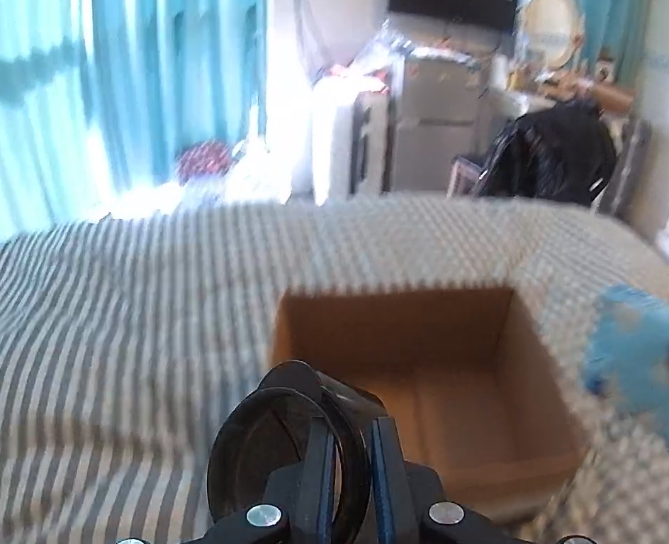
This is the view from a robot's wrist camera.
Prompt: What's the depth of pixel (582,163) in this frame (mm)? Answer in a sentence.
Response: From the viewpoint of this photo, pixel (582,163) is 1218 millimeters away.

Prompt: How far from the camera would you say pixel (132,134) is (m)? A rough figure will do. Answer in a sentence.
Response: The distance between the lens and pixel (132,134) is 2.08 meters.

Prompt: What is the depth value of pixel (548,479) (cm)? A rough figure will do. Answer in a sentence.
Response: Pixel (548,479) has a depth from the camera of 24 centimeters.

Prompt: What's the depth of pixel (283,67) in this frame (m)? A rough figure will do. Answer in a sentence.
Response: Pixel (283,67) lies at roughly 2.03 meters from the camera.

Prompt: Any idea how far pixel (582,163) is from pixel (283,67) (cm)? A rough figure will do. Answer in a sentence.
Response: The 3D distance between pixel (582,163) and pixel (283,67) comes to 149 centimeters.

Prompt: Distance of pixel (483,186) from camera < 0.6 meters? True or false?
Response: false

